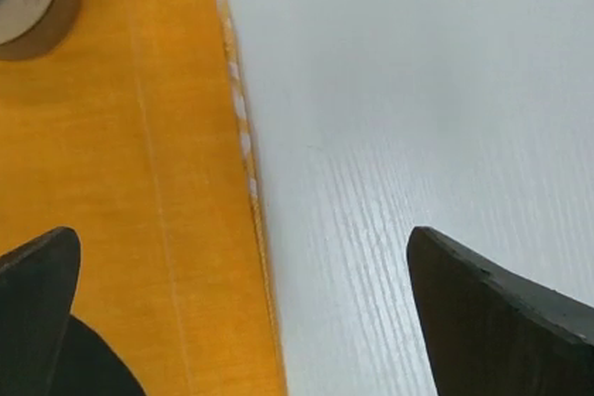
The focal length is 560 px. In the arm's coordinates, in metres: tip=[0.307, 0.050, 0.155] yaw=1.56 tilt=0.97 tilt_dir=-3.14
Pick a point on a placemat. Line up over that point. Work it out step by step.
Placemat: pixel (109, 136)
Going straight down, the gripper lands at: (249, 230)
Gap right in the image: about -0.073 m
Gap up in the image: about 0.047 m
Image right, in the arm's axes = (cos(yaw), sin(yaw)) = (cos(1.56), sin(1.56)) = (0.011, 1.000)
Image up, in the arm's axes = (-sin(yaw), cos(yaw)) = (-1.000, 0.011)
Move = gap right * image right + gap up * image up = -0.073 * (0.011, 1.000) + 0.047 * (-1.000, 0.011) = (-0.048, -0.072) m
Target = tip + move = (0.307, 0.050) + (-0.048, -0.072) = (0.259, -0.022) m
Length of the move = sqrt((-0.048)^2 + (-0.072)^2) = 0.087 m
Already lined up (within 0.02 m)? 0.087 >= 0.02, so no
